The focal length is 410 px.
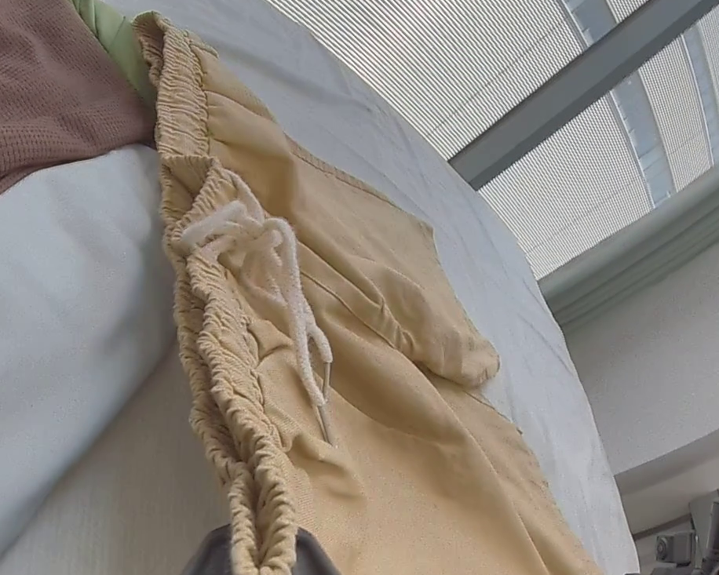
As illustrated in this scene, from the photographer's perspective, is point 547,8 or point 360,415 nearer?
point 360,415

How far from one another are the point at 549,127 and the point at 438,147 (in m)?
0.404

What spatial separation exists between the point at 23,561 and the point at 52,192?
0.448 ft

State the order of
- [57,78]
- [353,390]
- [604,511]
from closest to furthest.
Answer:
[57,78]
[353,390]
[604,511]

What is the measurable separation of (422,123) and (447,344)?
125.6cm

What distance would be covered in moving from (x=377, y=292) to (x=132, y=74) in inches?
8.03

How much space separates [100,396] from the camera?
0.129 metres

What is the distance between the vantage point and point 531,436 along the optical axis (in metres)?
0.518

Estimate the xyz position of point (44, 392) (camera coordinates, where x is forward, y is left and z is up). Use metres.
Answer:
(0.106, 0.103, -0.035)

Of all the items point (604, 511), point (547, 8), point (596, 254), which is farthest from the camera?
point (596, 254)

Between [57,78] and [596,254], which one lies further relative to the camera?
[596,254]

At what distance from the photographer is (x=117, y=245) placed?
0.485ft

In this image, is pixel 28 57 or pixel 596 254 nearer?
pixel 28 57

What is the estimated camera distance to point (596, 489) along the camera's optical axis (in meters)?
0.724

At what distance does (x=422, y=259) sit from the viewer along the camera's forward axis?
1.655ft

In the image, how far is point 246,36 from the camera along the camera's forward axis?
51.9 centimetres

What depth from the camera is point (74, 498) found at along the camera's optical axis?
11.0cm

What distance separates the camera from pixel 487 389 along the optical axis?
0.473 metres

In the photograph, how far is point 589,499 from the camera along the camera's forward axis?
2.101 feet

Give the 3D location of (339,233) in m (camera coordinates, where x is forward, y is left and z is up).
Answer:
(0.286, 0.013, 0.038)

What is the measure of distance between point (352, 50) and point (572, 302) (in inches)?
58.65

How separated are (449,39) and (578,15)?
1.606 feet

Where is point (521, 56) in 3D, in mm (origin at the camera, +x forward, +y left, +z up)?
(1302, -581, 777)
